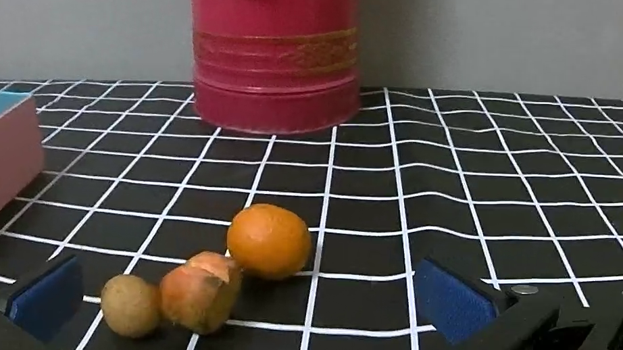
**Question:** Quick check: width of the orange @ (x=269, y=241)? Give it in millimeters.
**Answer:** 39 mm.

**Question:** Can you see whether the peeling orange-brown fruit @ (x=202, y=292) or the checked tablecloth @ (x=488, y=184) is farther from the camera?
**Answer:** The checked tablecloth.

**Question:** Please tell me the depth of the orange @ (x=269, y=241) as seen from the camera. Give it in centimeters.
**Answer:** 22.3 cm.

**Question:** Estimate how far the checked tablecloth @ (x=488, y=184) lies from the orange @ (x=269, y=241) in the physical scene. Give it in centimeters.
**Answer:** 18.0 cm.

